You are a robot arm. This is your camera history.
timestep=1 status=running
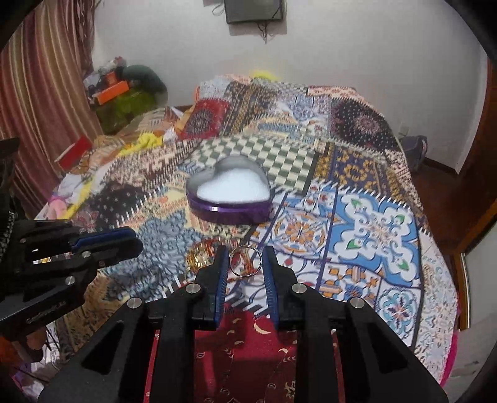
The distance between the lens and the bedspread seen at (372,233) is 188 mm.
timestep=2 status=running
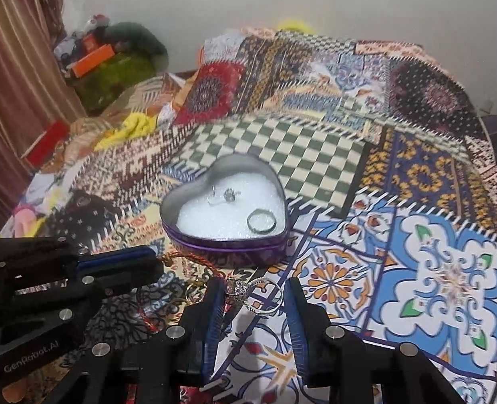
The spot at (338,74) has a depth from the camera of 494 mm.
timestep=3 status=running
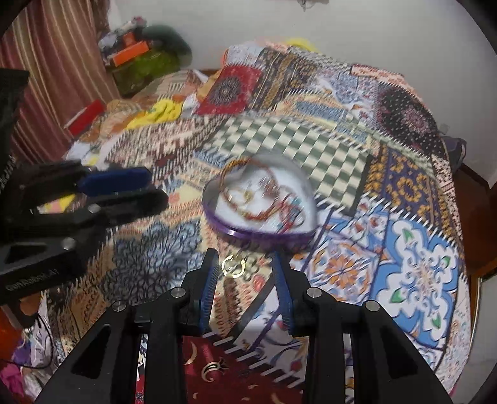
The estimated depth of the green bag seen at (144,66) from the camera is 1092 mm.
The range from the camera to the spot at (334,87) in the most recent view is 448 mm.
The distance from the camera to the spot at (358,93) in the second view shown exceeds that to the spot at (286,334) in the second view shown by 331 mm.
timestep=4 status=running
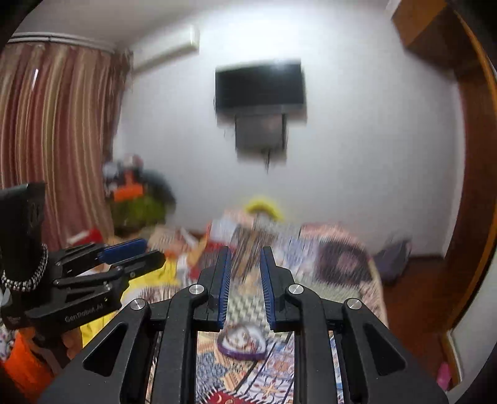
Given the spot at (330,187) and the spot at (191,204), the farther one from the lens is the spot at (191,204).
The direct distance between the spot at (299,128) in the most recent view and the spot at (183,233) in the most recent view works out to 1162 mm.
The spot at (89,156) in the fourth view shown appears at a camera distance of 1397 mm.
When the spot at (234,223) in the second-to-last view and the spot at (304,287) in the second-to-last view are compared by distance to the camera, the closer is the spot at (304,287) in the second-to-last view.
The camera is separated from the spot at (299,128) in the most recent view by 1389 mm.
